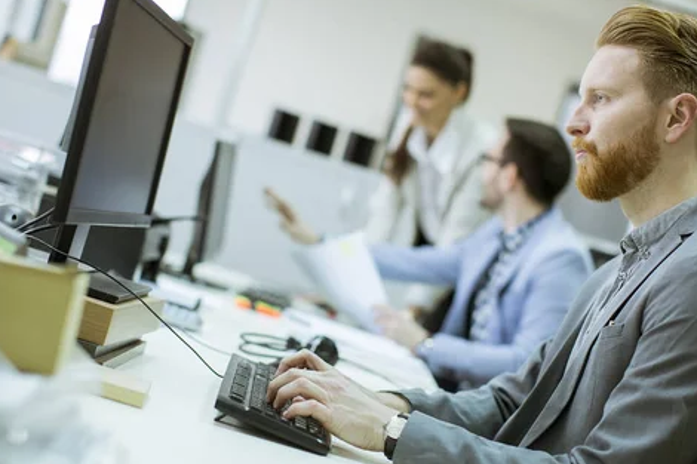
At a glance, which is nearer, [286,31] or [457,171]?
[457,171]

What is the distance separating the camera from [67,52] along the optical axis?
298 cm

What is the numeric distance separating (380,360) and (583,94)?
88 centimetres

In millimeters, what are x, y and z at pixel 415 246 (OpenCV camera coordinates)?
(271, 60, 3425)

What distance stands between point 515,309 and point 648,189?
3.93ft

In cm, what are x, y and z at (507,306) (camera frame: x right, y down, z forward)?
(47, 22, 248)

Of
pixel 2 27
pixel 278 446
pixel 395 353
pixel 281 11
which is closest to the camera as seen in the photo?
pixel 278 446

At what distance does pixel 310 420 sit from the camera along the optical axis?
1071 millimetres

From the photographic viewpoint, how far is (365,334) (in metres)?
2.49

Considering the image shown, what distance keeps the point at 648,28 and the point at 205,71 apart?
14.6ft

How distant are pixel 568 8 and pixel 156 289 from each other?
428cm

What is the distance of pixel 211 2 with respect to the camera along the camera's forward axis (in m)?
5.45

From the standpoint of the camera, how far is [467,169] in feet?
10.8

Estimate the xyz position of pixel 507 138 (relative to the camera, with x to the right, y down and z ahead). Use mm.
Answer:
(523, -306, 2800)

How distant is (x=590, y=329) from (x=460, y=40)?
4.59m

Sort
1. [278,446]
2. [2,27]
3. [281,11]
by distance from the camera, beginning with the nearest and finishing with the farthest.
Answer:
[278,446] < [2,27] < [281,11]

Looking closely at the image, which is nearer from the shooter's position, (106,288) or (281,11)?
(106,288)

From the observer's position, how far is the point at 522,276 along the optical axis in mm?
2421

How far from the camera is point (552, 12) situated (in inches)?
220

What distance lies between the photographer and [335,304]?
2.66m

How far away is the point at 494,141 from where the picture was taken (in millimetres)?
3031

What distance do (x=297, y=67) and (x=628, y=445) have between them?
4.76 meters

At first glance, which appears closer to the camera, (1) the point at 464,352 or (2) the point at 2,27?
(1) the point at 464,352
